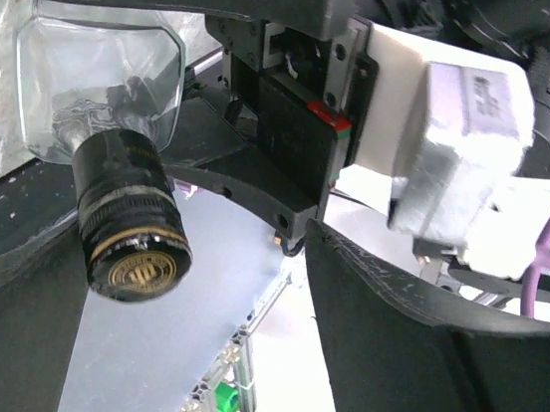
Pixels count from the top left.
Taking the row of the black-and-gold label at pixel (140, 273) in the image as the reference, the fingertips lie above it.
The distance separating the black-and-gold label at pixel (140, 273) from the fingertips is 3.3 centimetres.
